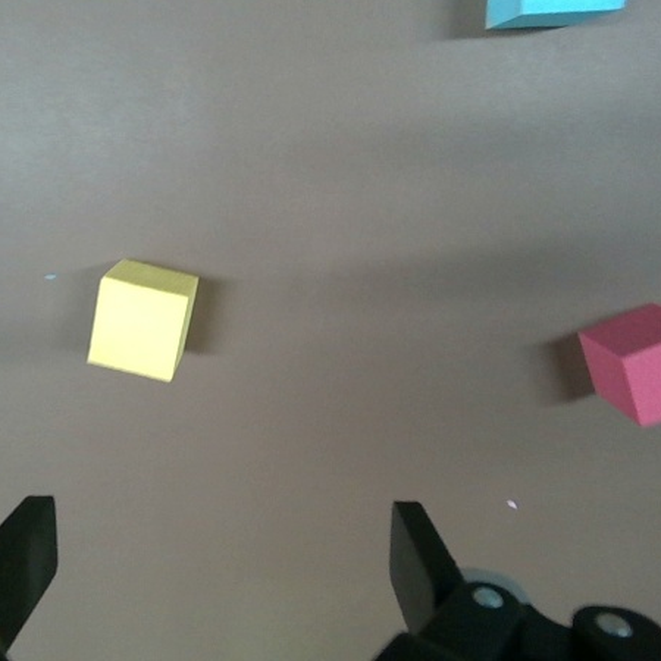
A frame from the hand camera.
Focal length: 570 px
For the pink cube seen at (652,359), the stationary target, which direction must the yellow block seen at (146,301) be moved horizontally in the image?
right
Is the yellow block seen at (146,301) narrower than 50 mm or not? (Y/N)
N
